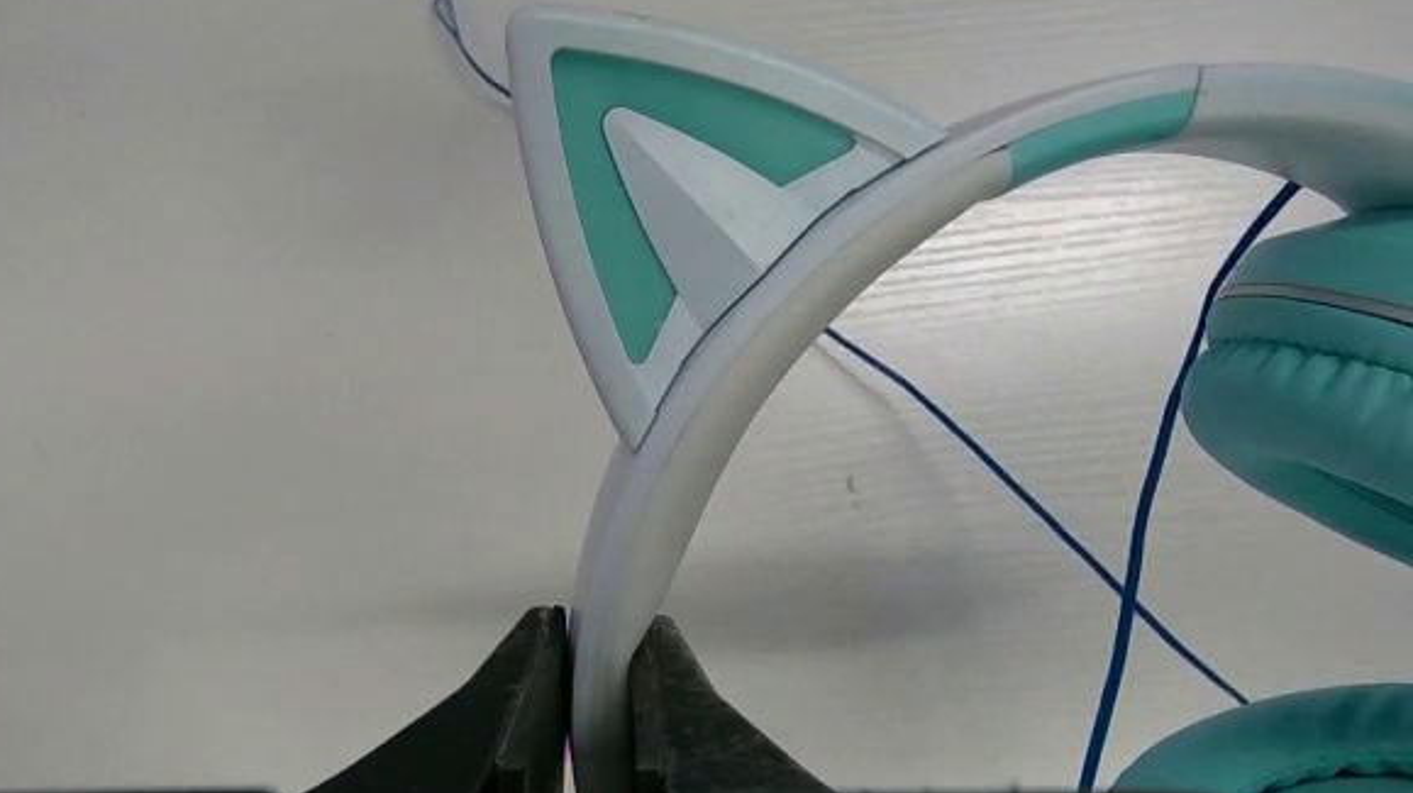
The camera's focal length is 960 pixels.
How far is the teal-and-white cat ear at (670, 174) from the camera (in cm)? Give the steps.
Real span ≈ 4.4 cm
Edges: (512, 19), (768, 270)
Apparent span = √((768 - 512)² + (270 - 19)²) = 359 px
Depth = focal length · real span / apparent span = 960 · 4.4 / 359 = 11.8 cm
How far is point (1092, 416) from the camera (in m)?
0.33
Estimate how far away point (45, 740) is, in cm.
35.4
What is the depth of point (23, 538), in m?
0.35
